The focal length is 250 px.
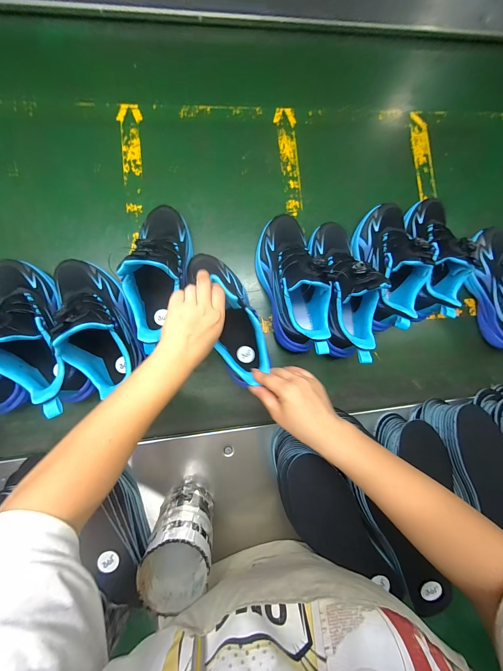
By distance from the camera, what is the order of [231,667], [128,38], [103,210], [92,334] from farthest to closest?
[128,38] → [103,210] → [92,334] → [231,667]

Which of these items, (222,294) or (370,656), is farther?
(222,294)

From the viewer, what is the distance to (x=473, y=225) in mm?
563

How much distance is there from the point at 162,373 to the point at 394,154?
64.2 cm

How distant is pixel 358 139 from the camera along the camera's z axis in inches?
21.02

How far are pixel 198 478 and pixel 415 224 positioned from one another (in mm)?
628

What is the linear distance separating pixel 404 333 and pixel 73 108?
76.8 cm

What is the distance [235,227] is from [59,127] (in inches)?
14.44

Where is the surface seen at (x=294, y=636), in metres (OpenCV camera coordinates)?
(0.031, 0.219, 0.185)

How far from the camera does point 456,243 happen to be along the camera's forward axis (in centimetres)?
40.9

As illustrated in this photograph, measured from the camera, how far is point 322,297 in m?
0.399

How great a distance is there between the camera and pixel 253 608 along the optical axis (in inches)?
7.62

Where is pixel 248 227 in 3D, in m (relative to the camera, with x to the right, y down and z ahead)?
(-0.006, -0.205, 0.485)

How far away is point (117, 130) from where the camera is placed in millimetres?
476

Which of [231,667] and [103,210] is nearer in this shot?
[231,667]

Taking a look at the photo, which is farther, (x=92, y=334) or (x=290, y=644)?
(x=92, y=334)

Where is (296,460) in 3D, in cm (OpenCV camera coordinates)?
(5.7, 15.8, 32.1)

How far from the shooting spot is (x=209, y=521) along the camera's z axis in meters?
0.359

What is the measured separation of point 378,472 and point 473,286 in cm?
48.1

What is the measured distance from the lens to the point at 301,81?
634mm

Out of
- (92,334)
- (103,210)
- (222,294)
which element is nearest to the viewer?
(222,294)

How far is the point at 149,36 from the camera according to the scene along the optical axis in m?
0.518

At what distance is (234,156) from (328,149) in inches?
7.74
